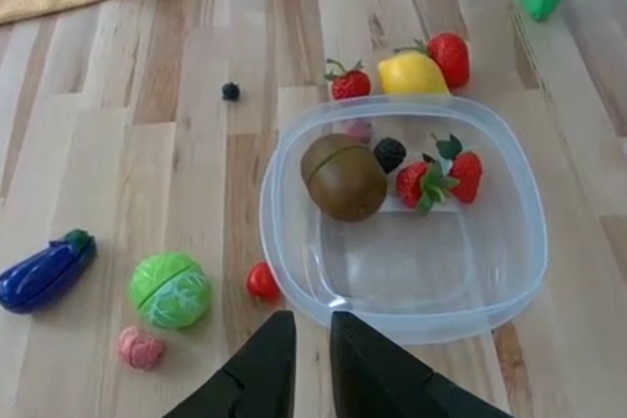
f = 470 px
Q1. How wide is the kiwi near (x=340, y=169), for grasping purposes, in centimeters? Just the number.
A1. 4.9

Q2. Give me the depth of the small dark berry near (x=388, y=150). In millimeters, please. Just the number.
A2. 345

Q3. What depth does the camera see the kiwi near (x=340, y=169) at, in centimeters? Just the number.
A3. 32.0

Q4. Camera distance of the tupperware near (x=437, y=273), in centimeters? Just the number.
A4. 31.9

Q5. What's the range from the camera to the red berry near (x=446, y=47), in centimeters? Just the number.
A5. 37.8

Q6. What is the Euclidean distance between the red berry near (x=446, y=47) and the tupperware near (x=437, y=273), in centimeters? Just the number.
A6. 19.2

